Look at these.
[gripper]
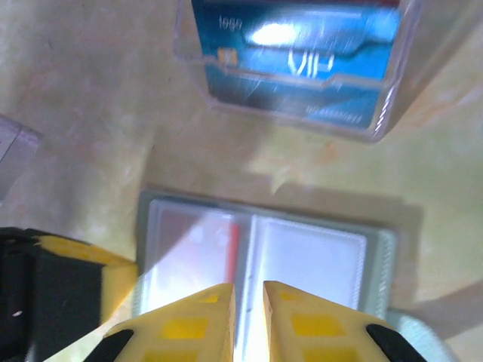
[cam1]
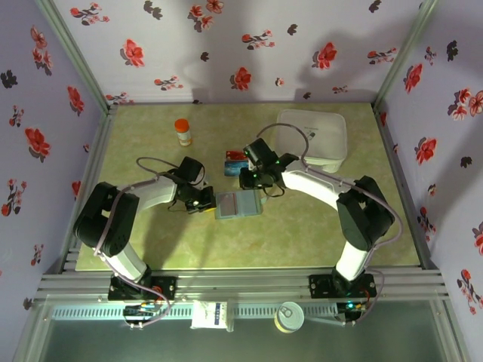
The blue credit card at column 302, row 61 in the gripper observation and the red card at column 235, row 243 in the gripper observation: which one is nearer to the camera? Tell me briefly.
The blue credit card.
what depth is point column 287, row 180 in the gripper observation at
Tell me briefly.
Estimated at 171 mm.
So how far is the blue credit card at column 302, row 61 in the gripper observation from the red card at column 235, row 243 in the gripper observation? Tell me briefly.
Roughly 105 mm.
